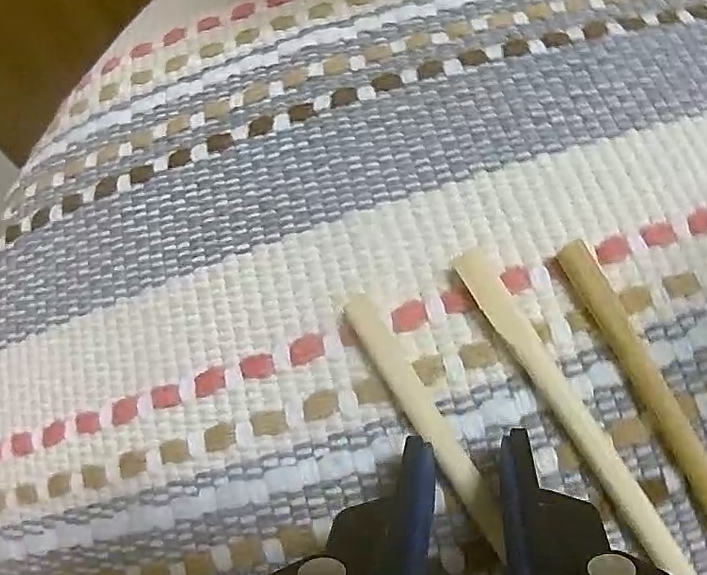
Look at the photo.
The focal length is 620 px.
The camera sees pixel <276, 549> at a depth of 129mm.
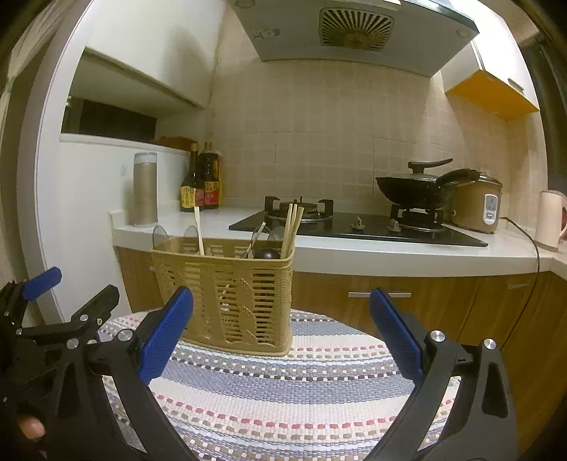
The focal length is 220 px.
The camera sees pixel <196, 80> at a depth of 784mm.
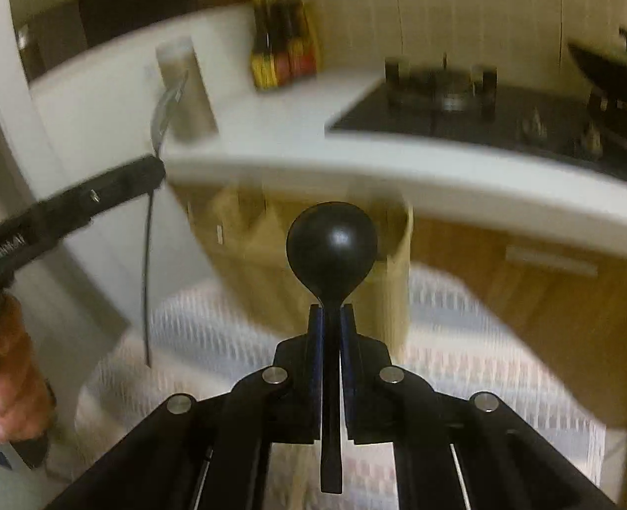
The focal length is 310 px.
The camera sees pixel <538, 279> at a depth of 338mm.
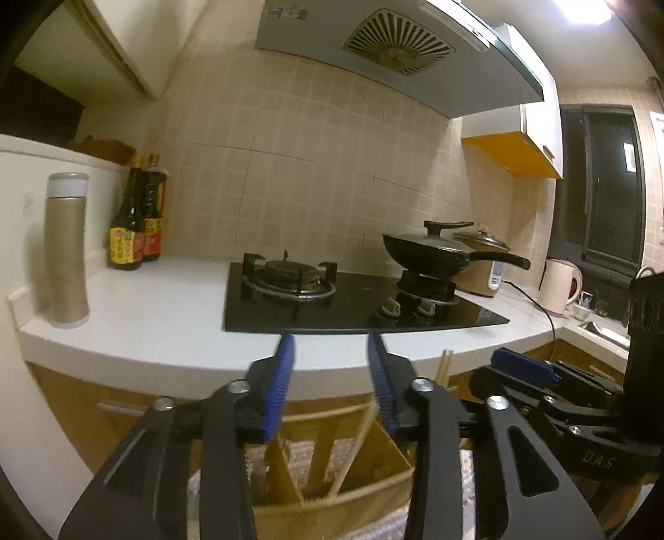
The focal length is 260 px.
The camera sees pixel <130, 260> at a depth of 454mm.
